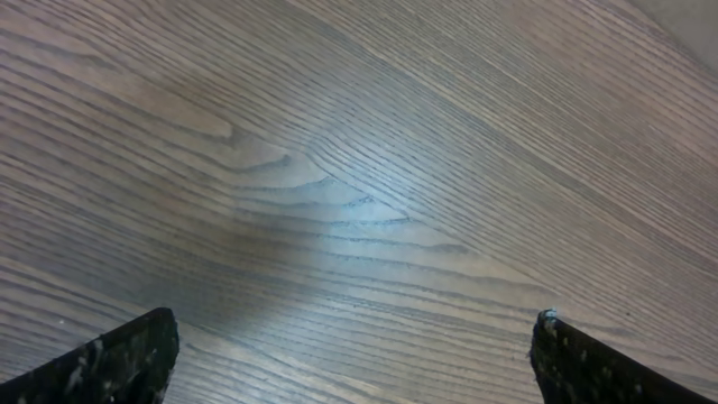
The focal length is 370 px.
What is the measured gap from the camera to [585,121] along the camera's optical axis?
0.987 feet

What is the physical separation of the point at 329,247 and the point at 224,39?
14.7cm

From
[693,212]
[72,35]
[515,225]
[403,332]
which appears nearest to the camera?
[72,35]

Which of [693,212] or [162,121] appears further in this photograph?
[693,212]

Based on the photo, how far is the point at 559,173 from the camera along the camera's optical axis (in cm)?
29.5

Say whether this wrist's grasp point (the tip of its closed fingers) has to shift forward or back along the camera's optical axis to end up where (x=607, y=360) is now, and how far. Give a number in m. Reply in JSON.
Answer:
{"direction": "back", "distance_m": 0.026}

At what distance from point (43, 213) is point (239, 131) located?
117 mm

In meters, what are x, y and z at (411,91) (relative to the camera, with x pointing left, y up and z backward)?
(-0.036, 0.079, -0.259)

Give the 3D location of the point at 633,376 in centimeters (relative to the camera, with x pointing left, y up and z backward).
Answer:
(-4.8, -3.1, -6.4)

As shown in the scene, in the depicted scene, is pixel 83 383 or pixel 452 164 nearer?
pixel 83 383

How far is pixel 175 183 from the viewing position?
0.220m

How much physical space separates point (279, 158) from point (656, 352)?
1.232ft

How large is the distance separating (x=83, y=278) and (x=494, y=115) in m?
0.293

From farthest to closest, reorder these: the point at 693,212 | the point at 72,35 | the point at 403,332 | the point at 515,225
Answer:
1. the point at 693,212
2. the point at 515,225
3. the point at 403,332
4. the point at 72,35

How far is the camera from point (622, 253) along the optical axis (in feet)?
1.036

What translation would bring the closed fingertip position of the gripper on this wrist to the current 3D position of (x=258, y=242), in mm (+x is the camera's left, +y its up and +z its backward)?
(64, 8, -139)

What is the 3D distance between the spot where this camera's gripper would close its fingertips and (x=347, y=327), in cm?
16.4

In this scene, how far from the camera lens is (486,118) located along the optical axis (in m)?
0.276

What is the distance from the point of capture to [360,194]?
25.1cm

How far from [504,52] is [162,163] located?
0.835ft

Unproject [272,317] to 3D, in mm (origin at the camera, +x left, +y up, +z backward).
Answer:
(58, -74, -237)

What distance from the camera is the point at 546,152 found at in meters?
0.291

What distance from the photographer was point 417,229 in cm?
26.3

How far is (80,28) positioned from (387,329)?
26.5 centimetres

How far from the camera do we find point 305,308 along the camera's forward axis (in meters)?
0.243

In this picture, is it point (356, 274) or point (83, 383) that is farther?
point (356, 274)

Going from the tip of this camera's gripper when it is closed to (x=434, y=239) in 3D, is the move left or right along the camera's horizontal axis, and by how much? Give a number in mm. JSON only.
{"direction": "right", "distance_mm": 55}
